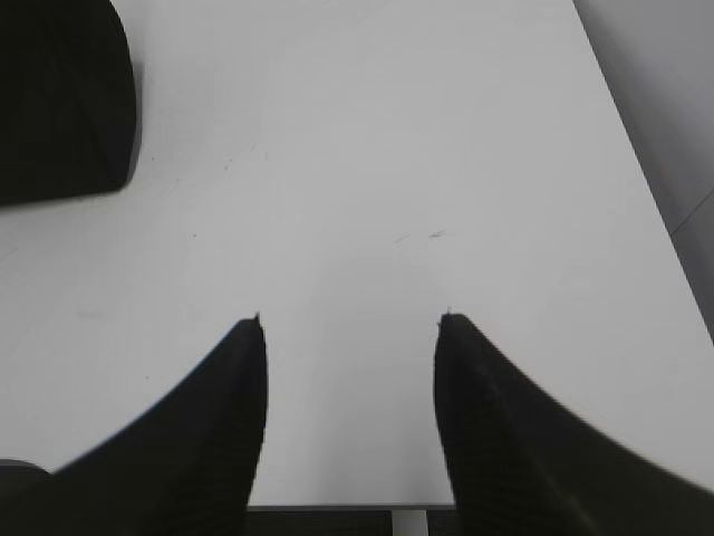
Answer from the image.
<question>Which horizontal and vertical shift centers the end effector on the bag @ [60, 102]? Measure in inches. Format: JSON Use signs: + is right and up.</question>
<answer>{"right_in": -7.0, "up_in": 0.5}</answer>
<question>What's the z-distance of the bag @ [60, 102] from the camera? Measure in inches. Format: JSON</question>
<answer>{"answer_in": 13.6}</answer>
